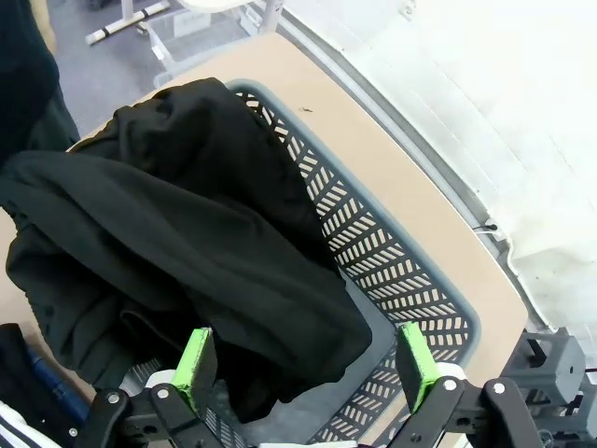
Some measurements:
pixel (151, 177) distance to camera (m) = 0.21
depth of pixel (486, 46) (m) = 1.03
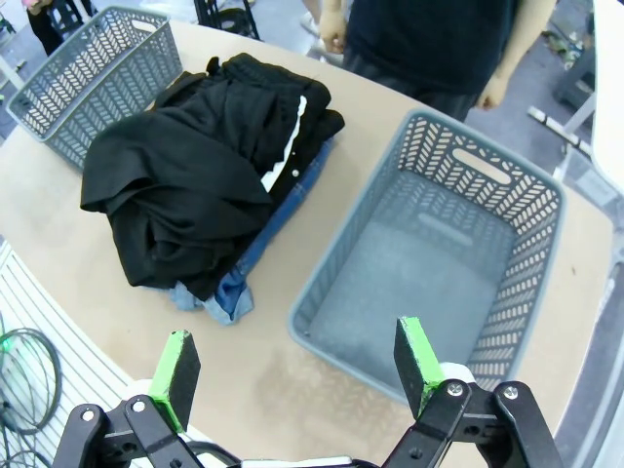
pixel (270, 385) distance to camera (m) = 0.41
depth of pixel (587, 371) (m) = 1.17
